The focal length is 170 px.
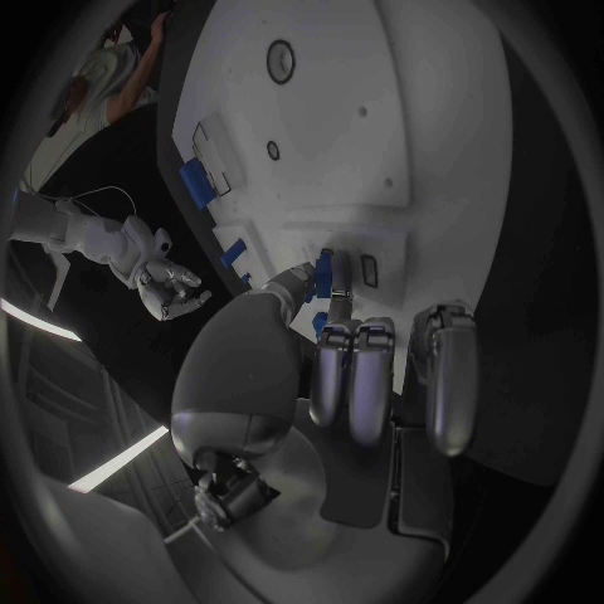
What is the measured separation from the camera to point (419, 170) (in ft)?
0.208

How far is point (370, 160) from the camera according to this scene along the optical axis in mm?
71

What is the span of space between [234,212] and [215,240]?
21.2 cm

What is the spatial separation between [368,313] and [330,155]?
121 millimetres

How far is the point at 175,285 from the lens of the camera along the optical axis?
28.3cm

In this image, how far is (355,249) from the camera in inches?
4.53

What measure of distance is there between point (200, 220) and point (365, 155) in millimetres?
454

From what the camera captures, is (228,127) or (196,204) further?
(196,204)

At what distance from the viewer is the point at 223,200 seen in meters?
0.219

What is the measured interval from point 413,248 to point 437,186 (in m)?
0.035

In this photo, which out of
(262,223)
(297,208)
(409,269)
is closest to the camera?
(409,269)

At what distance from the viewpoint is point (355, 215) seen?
107 millimetres

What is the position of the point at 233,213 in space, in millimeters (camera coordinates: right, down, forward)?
(-104, -104, 222)

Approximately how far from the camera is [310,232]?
135mm

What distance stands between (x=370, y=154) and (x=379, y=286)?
75mm

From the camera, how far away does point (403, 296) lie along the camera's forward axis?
11.2 centimetres

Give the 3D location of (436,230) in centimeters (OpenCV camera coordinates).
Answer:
(7.3, -3.2, 7.5)

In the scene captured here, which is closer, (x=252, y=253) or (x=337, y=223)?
(x=337, y=223)

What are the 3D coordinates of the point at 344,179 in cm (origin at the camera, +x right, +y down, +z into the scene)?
(2.3, -5.7, 8.8)

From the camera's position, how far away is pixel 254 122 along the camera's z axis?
0.317ft

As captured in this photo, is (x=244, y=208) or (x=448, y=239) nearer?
(x=448, y=239)

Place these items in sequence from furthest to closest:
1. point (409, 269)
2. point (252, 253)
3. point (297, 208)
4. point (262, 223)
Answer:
point (252, 253) > point (262, 223) > point (297, 208) > point (409, 269)

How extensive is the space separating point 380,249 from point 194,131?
0.844ft
